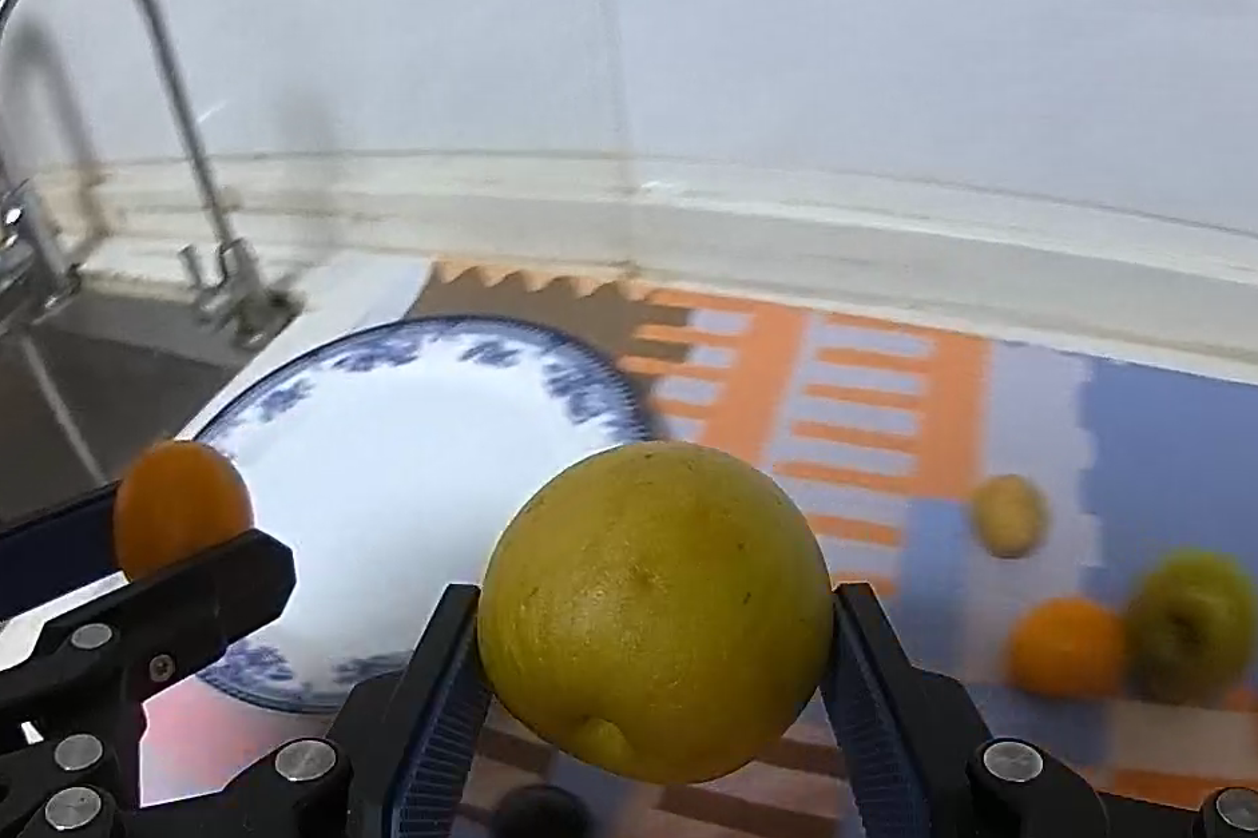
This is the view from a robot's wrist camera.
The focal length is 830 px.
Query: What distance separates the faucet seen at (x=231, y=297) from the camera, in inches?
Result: About 17.1 in from the camera.
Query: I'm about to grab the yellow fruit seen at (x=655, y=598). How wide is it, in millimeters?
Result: roughly 47 mm
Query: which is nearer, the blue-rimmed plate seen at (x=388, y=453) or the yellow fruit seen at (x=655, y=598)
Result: The yellow fruit is closer to the camera.
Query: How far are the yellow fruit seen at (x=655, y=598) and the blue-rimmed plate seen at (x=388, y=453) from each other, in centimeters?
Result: That's roughly 26.5 cm.
